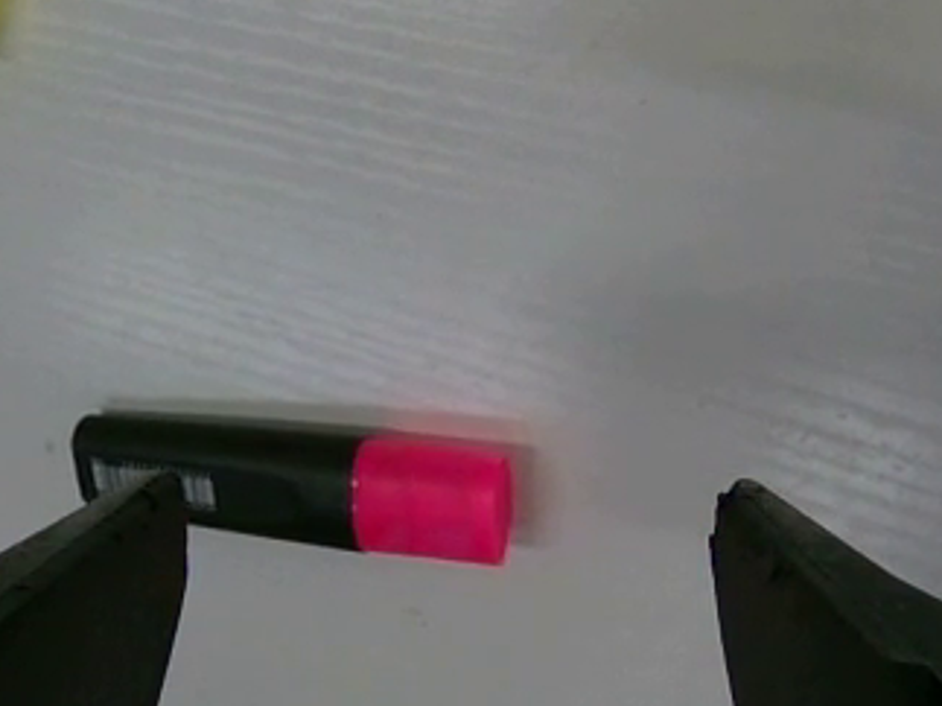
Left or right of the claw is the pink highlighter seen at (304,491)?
Left
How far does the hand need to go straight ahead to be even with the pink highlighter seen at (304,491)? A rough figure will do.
Roughly 6 centimeters
